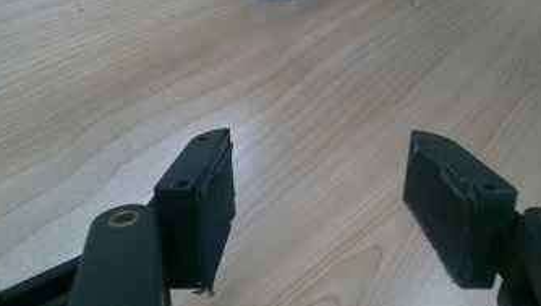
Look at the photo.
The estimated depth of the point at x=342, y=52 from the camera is 24.2 centimetres.
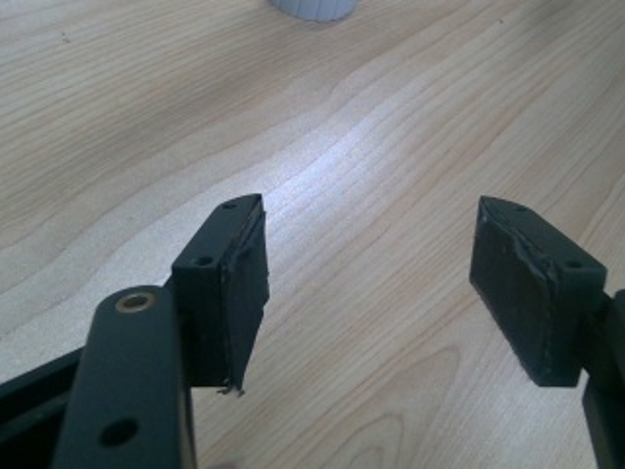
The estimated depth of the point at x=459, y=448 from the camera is 15.6 centimetres.
